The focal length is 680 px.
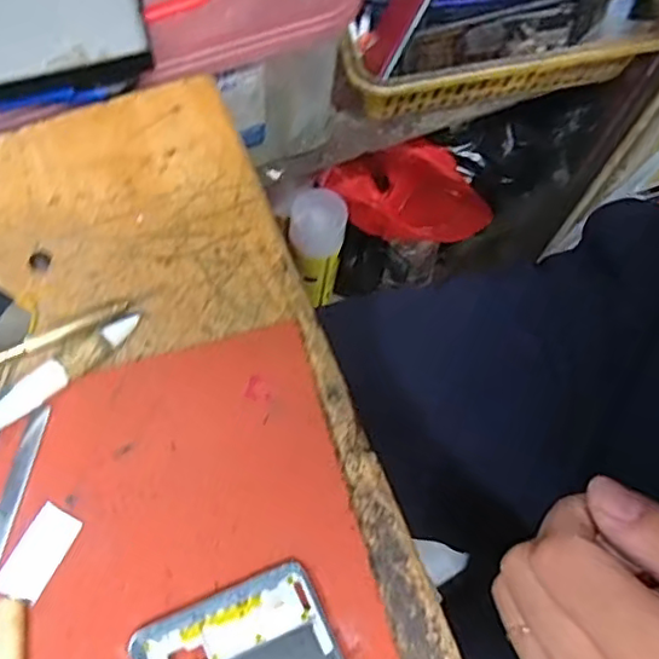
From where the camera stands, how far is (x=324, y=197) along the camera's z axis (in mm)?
757

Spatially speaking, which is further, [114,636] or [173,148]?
[173,148]

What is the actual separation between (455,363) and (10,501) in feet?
0.817

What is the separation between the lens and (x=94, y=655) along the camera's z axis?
0.254m

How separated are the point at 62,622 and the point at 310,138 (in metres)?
0.409

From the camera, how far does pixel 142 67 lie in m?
0.383

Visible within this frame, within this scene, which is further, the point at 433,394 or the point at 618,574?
the point at 433,394

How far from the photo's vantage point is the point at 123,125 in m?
0.355

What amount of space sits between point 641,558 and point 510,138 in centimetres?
62.9

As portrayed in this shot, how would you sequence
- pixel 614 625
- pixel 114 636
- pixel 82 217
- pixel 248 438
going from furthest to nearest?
pixel 82 217
pixel 248 438
pixel 114 636
pixel 614 625

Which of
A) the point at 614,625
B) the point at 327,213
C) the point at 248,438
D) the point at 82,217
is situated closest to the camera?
the point at 614,625

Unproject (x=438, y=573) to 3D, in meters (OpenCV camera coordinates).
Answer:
(0.090, 0.205, 0.572)

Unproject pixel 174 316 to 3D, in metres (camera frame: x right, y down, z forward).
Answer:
(-0.074, -0.006, 0.319)

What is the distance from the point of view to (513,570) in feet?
0.801

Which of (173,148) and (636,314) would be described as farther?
(636,314)

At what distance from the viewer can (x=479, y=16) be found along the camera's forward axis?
0.530 meters

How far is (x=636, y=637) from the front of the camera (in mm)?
211

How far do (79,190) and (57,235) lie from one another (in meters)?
0.027

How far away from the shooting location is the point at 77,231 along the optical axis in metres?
0.332

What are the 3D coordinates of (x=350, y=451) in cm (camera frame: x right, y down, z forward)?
(0.9, 5.4, 30.0)

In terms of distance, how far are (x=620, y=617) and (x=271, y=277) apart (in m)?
0.200

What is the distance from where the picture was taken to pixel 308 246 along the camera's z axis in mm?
774

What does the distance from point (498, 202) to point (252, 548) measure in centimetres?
65.4
